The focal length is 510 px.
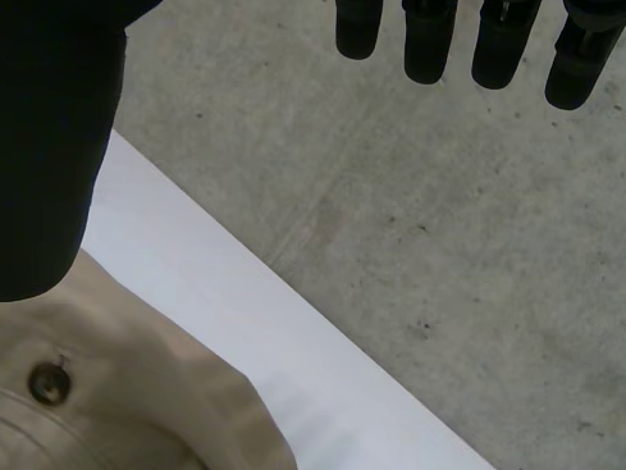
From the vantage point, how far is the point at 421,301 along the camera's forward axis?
23.73 inches

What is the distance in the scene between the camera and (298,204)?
2.186ft

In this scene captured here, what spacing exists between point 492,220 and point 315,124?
25.1cm

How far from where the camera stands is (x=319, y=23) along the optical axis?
2.124ft

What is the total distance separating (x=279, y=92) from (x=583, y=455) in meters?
0.568

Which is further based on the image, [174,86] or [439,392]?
[174,86]

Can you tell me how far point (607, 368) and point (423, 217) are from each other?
260mm

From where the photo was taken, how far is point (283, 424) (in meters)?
0.427

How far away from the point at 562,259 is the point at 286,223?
0.340 m

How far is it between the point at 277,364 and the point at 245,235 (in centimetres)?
24.0

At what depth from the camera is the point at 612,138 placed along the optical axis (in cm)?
51.6

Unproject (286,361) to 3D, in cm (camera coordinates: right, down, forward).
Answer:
(-2.8, 13.1, 51.8)

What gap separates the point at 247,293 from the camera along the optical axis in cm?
59.3

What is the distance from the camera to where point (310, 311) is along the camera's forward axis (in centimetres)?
64.5

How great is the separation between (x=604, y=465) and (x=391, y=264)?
0.325 metres

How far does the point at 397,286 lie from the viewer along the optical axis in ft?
2.019

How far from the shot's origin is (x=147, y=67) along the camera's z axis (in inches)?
29.89

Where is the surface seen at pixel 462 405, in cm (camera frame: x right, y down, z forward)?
(17.9, 20.4, 58.7)

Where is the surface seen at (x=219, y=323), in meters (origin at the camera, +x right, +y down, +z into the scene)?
(-0.094, 0.090, 0.511)

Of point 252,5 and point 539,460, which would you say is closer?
point 539,460

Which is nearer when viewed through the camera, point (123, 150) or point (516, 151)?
point (516, 151)
